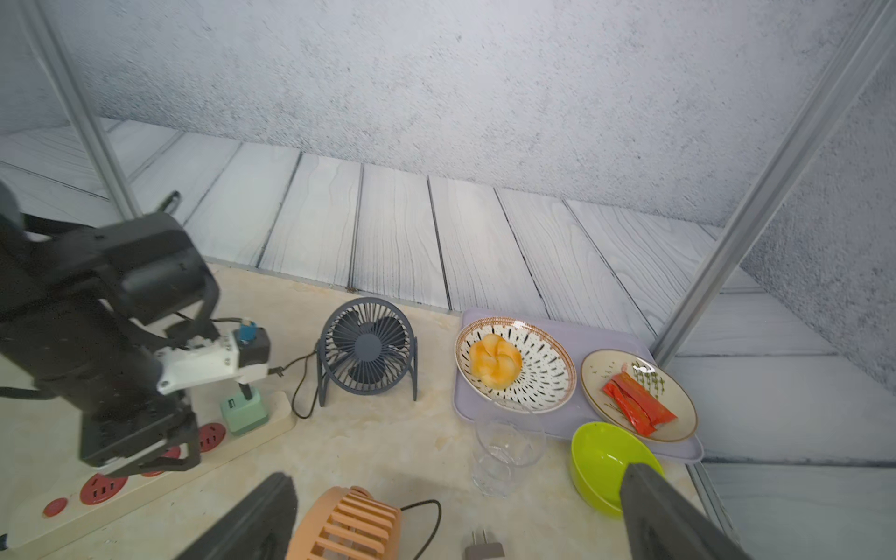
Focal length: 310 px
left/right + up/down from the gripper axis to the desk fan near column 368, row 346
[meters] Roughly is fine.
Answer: left by 0.11, down by 0.16
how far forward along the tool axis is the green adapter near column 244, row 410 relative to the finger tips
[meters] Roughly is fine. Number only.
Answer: 0.21
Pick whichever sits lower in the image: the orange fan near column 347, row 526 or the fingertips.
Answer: the orange fan near column 347, row 526
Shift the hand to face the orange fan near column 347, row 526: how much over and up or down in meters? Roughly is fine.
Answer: left by 0.07, down by 0.16
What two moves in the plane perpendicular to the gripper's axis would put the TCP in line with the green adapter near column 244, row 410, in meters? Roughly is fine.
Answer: left by 0.23, down by 0.18
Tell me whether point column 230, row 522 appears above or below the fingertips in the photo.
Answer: below
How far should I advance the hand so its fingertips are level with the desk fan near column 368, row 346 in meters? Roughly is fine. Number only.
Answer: 0.29
